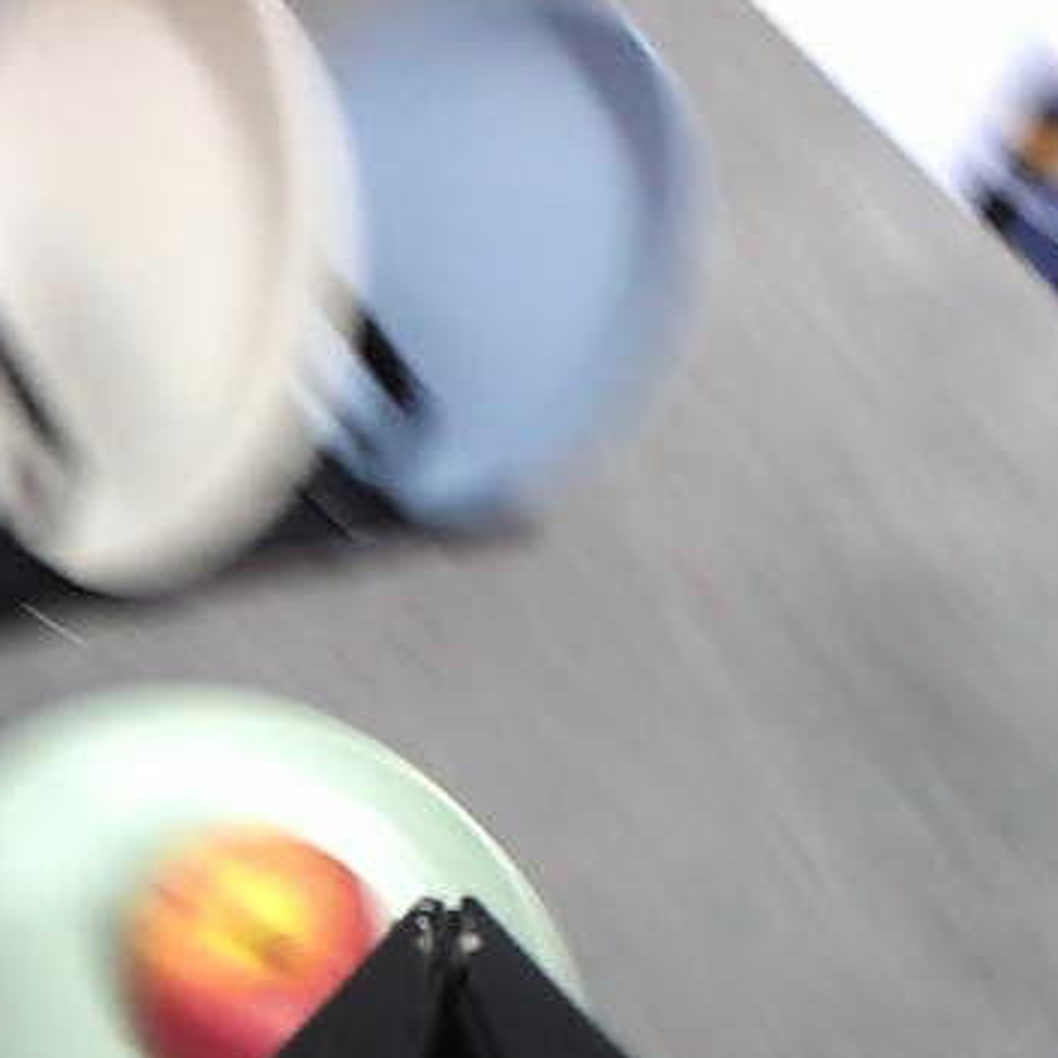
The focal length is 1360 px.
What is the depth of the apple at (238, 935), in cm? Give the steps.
Physical span ≈ 6.8 cm
Endpoints: (142, 1038), (320, 850)
Span in pixels = √((320 - 142)² + (1038 - 850)²) = 259 px
Distance = focal length · physical span / span in pixels = 1360 · 6.8 / 259 = 35.7 cm
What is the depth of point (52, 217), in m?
0.487
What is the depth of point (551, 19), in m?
0.526
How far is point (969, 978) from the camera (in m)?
0.534
